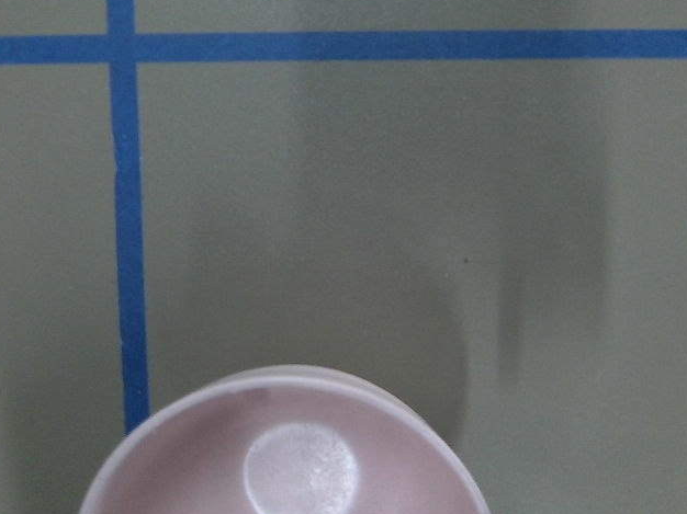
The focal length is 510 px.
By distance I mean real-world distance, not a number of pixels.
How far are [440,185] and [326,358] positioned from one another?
7.7cm

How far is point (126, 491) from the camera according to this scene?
0.506 ft

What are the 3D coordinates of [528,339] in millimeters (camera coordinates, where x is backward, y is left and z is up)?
(-189, -69, -31)

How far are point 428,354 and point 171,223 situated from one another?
0.107 meters

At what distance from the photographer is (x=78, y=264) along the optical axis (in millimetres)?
187

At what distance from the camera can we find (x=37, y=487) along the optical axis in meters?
0.198

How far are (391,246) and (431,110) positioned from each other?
0.165 ft

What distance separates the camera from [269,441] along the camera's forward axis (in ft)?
0.608

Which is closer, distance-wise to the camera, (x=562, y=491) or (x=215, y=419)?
(x=215, y=419)

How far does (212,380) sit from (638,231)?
167 millimetres

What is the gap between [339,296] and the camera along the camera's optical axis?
18.8 cm

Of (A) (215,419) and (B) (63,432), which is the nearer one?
(A) (215,419)

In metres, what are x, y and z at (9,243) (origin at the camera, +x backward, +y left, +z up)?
(-0.187, 0.124, 0.005)

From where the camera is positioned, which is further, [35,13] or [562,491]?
[562,491]

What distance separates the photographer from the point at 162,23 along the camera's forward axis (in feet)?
0.578

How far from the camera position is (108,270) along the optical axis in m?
0.187

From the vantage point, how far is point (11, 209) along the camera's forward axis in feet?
0.607

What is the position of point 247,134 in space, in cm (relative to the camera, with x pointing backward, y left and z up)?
(-18.1, 3.4, 4.4)

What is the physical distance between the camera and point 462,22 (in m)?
0.175

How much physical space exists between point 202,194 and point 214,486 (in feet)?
0.343
